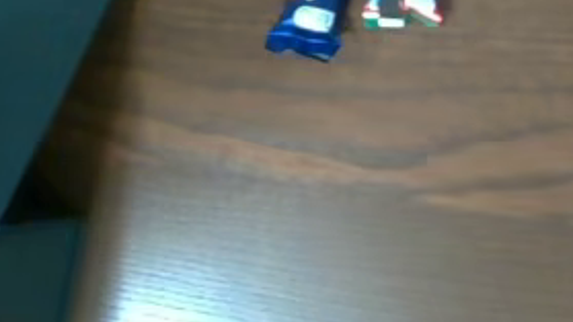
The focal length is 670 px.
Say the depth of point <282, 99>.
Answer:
14.0 inches.
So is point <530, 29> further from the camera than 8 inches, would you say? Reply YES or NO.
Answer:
YES.
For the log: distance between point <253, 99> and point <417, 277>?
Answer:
5.0 inches.
